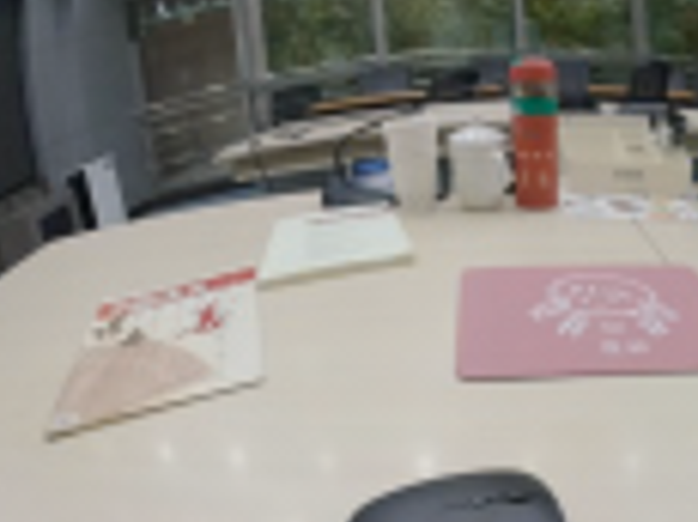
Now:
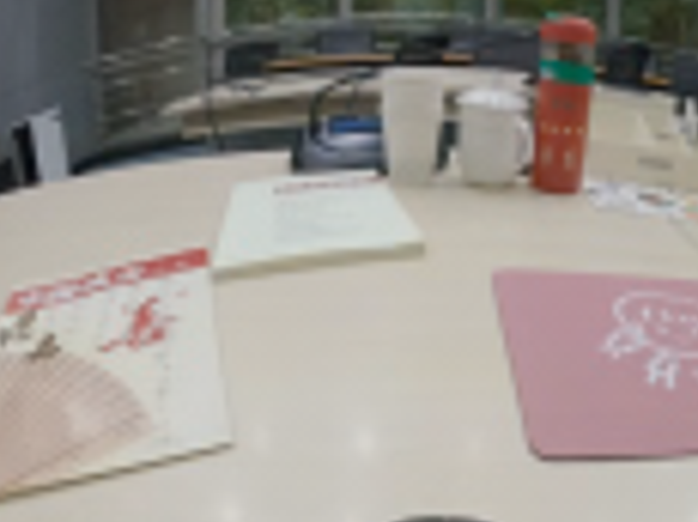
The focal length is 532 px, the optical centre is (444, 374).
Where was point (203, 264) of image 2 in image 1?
[251, 278]
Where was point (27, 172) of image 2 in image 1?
[84, 218]
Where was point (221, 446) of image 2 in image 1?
[259, 379]
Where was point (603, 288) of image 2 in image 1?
[547, 275]
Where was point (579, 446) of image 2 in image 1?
[490, 371]
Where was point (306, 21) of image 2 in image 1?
[346, 62]
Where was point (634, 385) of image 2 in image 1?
[546, 335]
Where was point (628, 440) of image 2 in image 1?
[528, 367]
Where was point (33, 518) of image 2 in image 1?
[126, 431]
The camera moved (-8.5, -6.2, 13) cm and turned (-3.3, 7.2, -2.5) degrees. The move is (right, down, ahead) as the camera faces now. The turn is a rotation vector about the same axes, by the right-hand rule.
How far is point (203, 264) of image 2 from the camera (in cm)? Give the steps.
In image 1: (251, 278)
Lens distortion: too large to triangulate
Depth ≈ 42.7 cm
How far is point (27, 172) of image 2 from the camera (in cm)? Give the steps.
In image 1: (84, 218)
Lens distortion: too large to triangulate
Depth ≈ 292.0 cm
